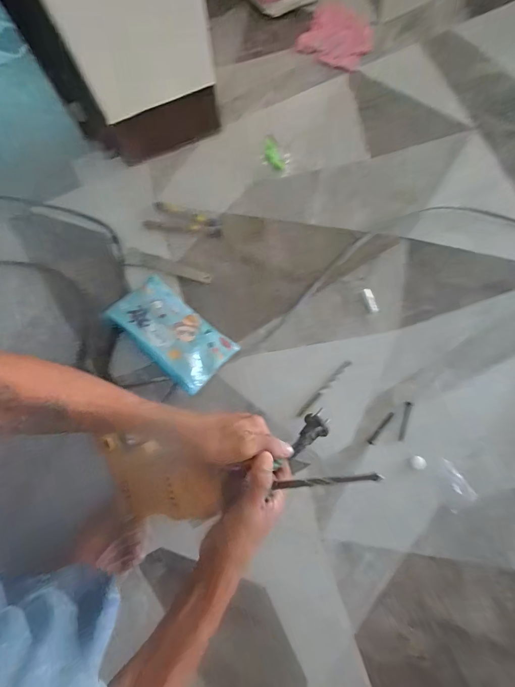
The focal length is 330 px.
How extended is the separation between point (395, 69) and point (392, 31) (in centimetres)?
9.5

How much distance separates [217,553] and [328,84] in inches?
30.58

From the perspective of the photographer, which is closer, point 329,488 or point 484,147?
point 329,488

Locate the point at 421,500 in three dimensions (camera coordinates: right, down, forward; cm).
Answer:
(23.5, 22.5, 47.4)

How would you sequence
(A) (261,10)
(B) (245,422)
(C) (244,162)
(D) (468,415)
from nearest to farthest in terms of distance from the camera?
(B) (245,422) → (D) (468,415) → (C) (244,162) → (A) (261,10)

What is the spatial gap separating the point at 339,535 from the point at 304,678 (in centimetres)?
18.2

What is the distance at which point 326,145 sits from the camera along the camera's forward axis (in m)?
0.595

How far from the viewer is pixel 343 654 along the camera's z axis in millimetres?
453

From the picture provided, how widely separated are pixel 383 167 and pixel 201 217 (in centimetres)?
33.8

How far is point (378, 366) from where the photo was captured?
514 millimetres

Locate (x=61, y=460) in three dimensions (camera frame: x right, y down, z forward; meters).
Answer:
(-0.299, 0.179, 0.504)

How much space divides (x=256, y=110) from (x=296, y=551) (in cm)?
74.0

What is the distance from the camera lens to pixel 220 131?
59.3cm

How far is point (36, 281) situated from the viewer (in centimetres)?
55.9

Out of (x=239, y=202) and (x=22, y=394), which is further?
(x=239, y=202)

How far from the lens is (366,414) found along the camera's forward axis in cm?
49.9

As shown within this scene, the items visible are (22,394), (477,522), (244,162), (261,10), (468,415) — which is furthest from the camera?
(261,10)

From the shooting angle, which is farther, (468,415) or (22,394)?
(468,415)

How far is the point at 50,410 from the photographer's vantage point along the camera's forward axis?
307 millimetres

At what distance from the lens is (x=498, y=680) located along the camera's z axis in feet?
1.372

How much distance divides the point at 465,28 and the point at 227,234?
64.7cm

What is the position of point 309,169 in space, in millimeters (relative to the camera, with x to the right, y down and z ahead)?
(92, -309, 589)

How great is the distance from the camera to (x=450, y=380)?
505 mm
